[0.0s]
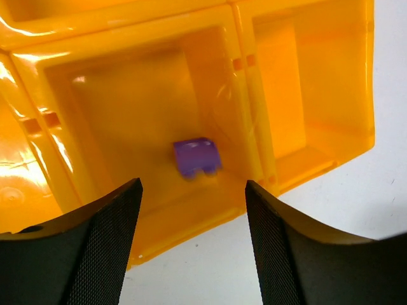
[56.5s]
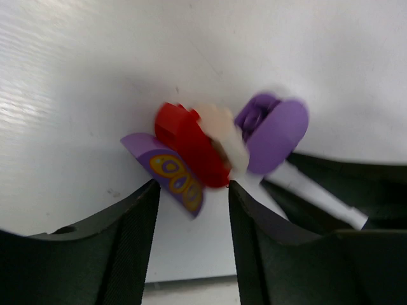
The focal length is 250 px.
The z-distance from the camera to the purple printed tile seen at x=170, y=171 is 13.8 cm.
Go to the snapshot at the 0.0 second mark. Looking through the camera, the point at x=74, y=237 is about 7.2 cm away.
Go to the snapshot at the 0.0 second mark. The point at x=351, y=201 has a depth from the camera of 35.9 cm.
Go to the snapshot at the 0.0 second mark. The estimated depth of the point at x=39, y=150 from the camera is 12.7 cm.
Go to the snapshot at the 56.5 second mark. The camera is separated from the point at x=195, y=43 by 15.9 cm.
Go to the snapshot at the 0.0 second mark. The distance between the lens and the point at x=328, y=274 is 5.5 cm.
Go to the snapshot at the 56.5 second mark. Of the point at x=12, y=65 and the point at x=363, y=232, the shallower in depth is the point at x=363, y=232.
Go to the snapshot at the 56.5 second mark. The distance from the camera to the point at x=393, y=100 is 26.5 cm.
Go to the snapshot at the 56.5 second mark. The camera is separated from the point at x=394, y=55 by 24.1 cm.
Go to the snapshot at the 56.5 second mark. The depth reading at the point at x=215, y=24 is 16.0 cm.
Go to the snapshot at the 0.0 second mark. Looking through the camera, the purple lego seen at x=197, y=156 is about 21.0 cm away.
